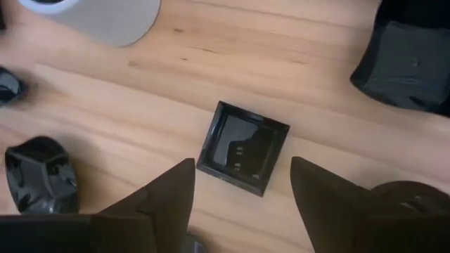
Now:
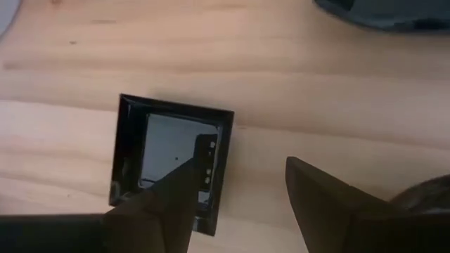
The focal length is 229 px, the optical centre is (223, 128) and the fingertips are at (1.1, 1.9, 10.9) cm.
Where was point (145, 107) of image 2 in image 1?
[228, 111]
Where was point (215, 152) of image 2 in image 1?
[269, 148]
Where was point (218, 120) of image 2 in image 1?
[276, 128]
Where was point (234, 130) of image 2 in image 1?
[287, 137]
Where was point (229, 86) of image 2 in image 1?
[289, 109]
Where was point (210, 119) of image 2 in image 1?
[271, 127]
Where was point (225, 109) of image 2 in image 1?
[285, 123]
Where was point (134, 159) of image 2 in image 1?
[214, 143]
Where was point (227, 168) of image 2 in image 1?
[278, 160]
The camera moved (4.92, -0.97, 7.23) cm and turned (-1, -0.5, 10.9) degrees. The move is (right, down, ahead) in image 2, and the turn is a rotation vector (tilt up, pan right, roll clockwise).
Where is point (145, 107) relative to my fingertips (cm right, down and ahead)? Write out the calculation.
Same point in image 1: (228, 111)
Lens distortion: small
Corrected for the turn = (228, 111) rotated by (1, 0.5, -10.9) degrees = (226, 106)
Disparity in x = 226 − 145 = 81 px
Pixels from centre = 226 − 223 = 3 px
Depth = (focal length × move right − pixels from centre × move ahead) / disparity = (229 × 4.92 − 3 × 7.23) / 81 = (1126.68 − 21.69) / 81 = 1104.99 / 81 = 13.6 cm
Right of the camera = (x − centre x) × depth / focal length = (145 − 223) × 13.6 / 229 = -4.6 cm
Down from the camera = (y − centre y) × depth / focal length = (107 − 128) × 13.6 / 229 = -1.2 cm
From the fingertips = (right, down, depth) − fingertips = (-4.6, -1.2, 13.6) − (1.1, 1.9, 10.9) = (-5.7, -3.1, 2.7) cm
Between the fingers? no
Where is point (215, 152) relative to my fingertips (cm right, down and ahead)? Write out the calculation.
Same point in image 1: (269, 148)
Lens distortion: small
Corrected for the turn = (269, 148) rotated by (1, 0.5, -10.9) degrees = (274, 135)
Disparity in x = 274 − 215 = 59 px
Pixels from centre = 274 − 223 = 51 px
Depth = (focal length × move right − pixels from centre × move ahead) / disparity = (229 × 4.92 − 51 × 7.23) / 59 = (1126.68 − 368.73) / 59 = 757.95 / 59 = 12.8 cm
Right of the camera = (x − centre x) × depth / focal length = (215 − 223) × 12.8 / 229 = -0.4 cm
Down from the camera = (y − centre y) × depth / focal length = (152 − 128) × 12.8 / 229 = 1.3 cm
From the fingertips = (right, down, depth) − fingertips = (-0.4, 1.3, 12.8) − (1.1, 1.9, 10.9) = (-1.5, -0.6, 1.9) cm
Between the fingers? no
